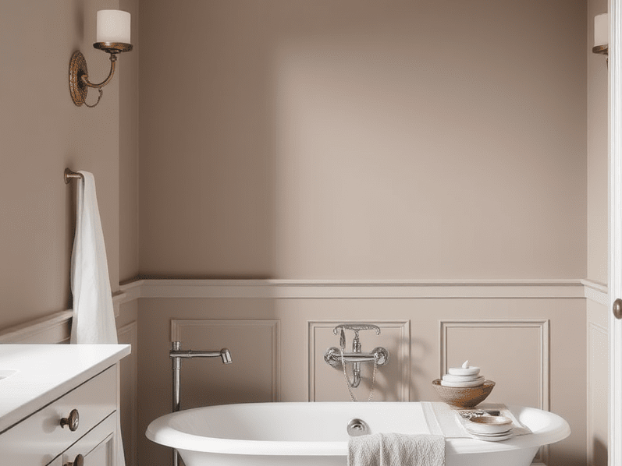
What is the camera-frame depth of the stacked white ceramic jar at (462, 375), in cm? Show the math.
Edges: (440, 385), (480, 369)
Real size across the line of sight ≈ 16.1 cm
Apparent size = sqrt((480 - 440)^2 + (385 - 369)^2) = 43 px
Focal length ≈ 930 px
Distance from the camera = focal length * real size / apparent size = 930 * 16.1 / 43 = 348.2 cm
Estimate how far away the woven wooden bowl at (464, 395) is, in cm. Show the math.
Edges: (433, 388), (495, 385)
Real size across the line of sight ≈ 23.4 cm
Apparent size = sqrt((495 - 433)^2 + (388 - 385)^2) = 62 px
Distance from the camera = focal length * real size / apparent size = 930 * 23.4 / 62 = 351.0 cm
